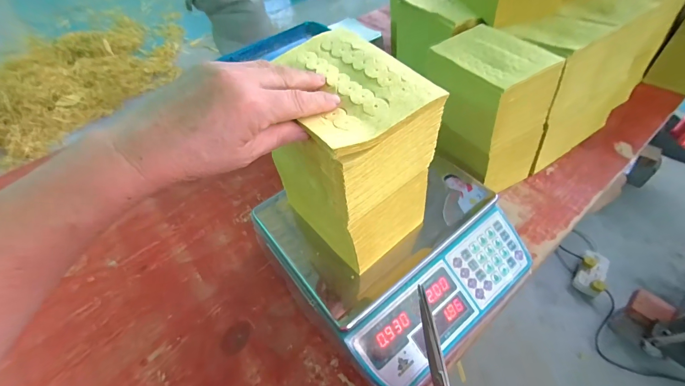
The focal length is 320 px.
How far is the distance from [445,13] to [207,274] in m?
0.620

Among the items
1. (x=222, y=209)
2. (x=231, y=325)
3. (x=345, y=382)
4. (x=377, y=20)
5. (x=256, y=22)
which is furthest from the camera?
(x=256, y=22)

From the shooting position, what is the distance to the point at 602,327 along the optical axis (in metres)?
1.237

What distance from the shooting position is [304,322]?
0.464 m

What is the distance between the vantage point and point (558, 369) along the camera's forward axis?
1174 mm

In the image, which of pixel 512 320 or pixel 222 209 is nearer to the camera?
pixel 222 209

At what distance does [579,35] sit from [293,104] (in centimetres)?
48.7

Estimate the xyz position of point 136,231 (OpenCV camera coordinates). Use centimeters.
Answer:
(-38.7, 7.2, 59.2)

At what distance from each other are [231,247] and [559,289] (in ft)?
4.474

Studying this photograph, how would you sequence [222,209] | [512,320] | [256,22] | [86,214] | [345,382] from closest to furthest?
[86,214], [345,382], [222,209], [512,320], [256,22]

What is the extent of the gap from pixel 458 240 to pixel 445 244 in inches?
0.89

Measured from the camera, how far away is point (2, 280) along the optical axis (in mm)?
172

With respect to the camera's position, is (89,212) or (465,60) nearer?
(89,212)

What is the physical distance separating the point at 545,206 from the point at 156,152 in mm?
602

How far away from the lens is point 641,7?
0.506 meters

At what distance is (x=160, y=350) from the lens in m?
0.460

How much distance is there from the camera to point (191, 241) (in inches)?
22.51

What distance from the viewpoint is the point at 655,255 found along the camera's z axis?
4.509 ft

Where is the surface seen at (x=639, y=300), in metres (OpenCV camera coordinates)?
(1.060, 0.384, 1.123)

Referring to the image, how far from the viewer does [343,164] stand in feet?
0.801

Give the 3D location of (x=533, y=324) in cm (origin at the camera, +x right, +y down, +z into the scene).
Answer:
(76.0, 52.3, 125.3)

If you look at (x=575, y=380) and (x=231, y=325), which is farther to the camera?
(x=575, y=380)

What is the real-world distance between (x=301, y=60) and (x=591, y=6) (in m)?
0.551
